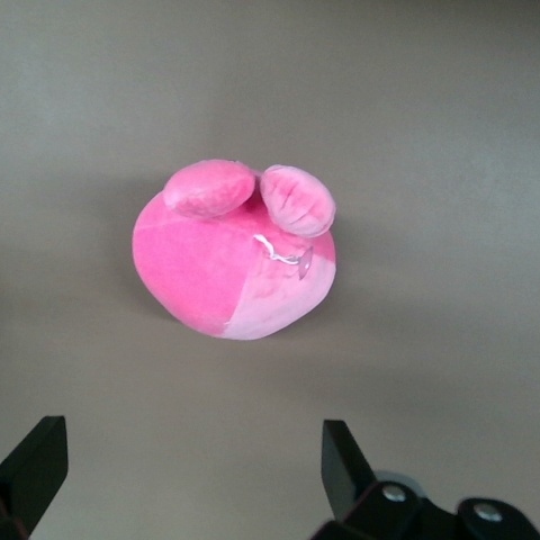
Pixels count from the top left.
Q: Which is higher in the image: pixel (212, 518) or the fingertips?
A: The fingertips.
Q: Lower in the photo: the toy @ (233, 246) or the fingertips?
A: The fingertips.
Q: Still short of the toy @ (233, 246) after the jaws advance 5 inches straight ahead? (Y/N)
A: Y.
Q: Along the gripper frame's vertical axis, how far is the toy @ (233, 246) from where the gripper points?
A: 5.9 centimetres up.
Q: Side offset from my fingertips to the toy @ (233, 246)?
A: 1.7 centimetres right.
